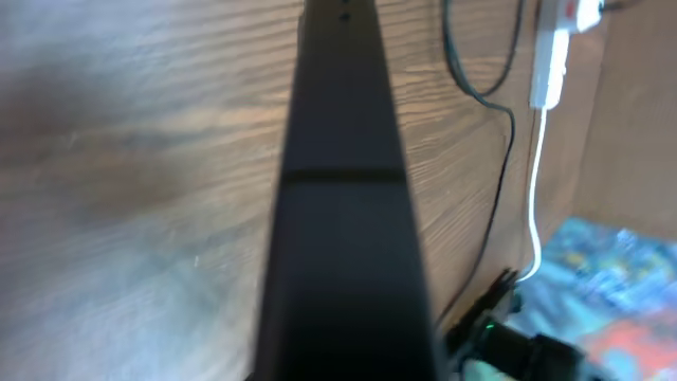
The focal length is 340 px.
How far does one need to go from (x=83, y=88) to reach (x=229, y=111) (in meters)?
0.067

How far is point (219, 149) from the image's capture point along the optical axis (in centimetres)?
19.5

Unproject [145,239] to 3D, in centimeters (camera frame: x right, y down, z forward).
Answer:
(-10.1, 2.5, 17.9)

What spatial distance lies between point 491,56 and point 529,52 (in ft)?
0.370

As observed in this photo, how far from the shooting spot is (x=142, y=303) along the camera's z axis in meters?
0.185

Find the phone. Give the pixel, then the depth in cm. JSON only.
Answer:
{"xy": [344, 213], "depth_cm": 5.3}

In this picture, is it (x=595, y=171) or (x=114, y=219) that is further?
(x=595, y=171)

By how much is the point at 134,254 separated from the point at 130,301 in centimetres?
2.6

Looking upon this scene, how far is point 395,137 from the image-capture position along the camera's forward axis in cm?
6.2

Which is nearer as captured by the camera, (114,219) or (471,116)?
(114,219)

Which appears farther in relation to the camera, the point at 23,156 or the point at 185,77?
the point at 185,77

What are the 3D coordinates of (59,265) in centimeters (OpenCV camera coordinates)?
(-12.8, 3.4, 15.6)

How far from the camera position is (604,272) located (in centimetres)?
88.1

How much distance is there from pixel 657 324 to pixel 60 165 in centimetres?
118.3

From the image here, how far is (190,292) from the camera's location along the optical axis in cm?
20.4

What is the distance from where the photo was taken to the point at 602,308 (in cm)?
91.8

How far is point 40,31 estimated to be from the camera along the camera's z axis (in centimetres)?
13.4

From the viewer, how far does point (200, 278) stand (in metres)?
0.206
